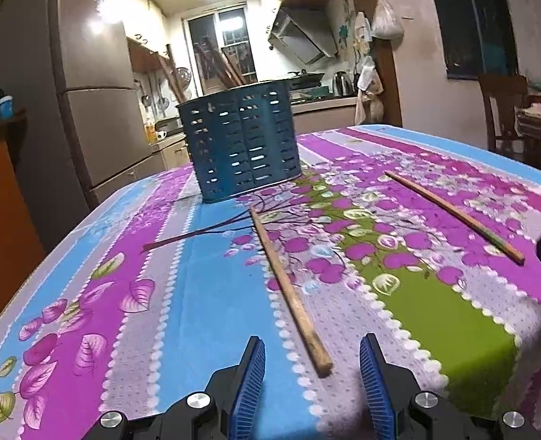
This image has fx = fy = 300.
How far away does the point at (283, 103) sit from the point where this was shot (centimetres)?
38.6 cm
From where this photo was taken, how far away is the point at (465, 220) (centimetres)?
21.4 cm
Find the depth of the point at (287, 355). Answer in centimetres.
14.0 cm
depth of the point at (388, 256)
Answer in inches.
7.8 in
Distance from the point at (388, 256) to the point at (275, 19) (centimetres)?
285.9 cm
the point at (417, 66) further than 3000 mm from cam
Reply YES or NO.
NO
